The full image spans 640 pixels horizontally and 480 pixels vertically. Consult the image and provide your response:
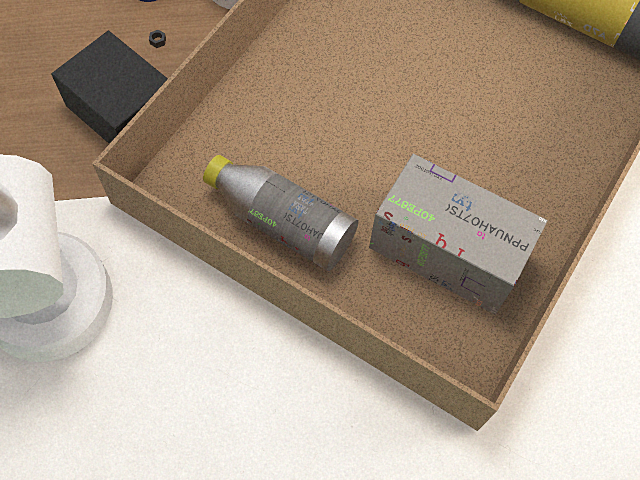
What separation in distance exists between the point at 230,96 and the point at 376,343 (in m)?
0.319

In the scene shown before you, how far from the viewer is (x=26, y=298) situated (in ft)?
1.925

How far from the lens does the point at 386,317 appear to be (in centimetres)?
71.3

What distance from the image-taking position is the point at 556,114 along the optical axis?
0.811 m

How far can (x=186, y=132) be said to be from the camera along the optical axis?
79.2 cm

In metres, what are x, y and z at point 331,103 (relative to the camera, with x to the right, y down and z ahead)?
(0.012, -0.140, 0.811)

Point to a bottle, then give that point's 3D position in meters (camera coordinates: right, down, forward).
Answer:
[283, 210], at (-0.032, -0.026, 0.699)

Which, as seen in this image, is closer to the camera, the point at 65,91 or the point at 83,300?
the point at 83,300

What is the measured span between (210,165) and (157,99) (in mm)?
78

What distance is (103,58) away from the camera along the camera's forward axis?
763 mm

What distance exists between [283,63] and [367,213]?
0.196 meters

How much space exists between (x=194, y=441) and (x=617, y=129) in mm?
517

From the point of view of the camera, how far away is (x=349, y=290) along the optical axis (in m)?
0.723

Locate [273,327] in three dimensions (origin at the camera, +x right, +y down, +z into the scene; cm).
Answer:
(-4.2, 7.9, 71.0)

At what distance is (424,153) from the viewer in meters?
0.788

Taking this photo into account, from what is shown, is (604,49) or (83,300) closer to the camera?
(83,300)

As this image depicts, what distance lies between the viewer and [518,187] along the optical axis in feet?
2.537

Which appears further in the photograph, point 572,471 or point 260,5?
point 260,5
